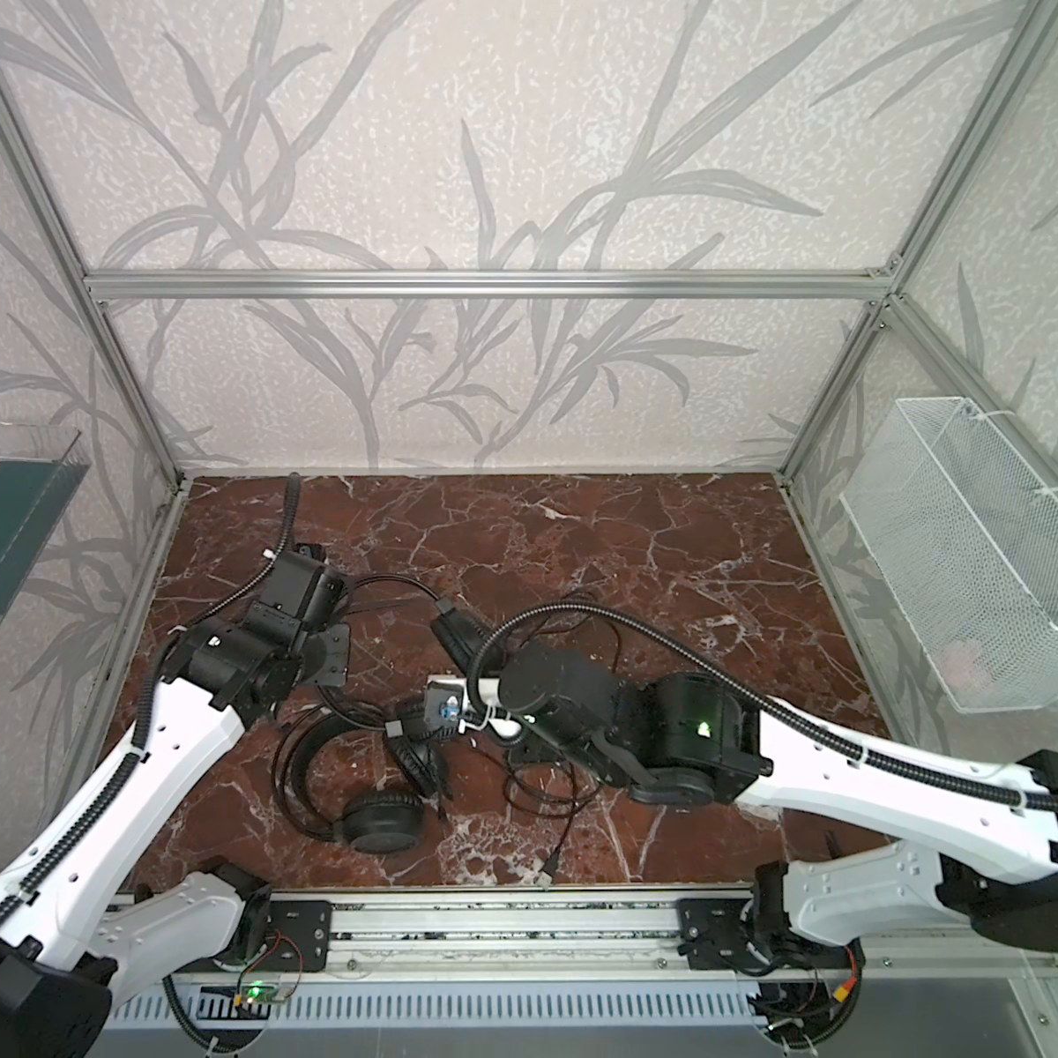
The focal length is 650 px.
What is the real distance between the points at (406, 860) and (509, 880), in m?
0.128
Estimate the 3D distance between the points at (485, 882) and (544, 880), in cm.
7.2
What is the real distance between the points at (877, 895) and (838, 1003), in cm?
27.9
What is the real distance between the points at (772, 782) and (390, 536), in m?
0.797
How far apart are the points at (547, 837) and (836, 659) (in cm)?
52.9
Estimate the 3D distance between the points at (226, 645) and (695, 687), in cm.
35.2
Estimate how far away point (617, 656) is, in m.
0.996
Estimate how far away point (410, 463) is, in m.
1.267
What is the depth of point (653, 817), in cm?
84.3
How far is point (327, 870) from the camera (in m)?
0.804
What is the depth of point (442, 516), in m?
1.173
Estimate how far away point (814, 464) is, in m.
1.216
